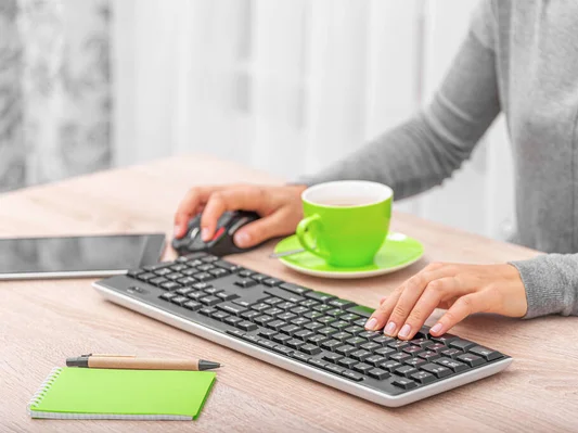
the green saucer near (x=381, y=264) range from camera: 5.1 feet.
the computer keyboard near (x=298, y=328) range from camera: 4.5 feet.
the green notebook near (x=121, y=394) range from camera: 4.2 feet.
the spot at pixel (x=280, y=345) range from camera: 4.4 feet.
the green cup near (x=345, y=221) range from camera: 5.0 feet.
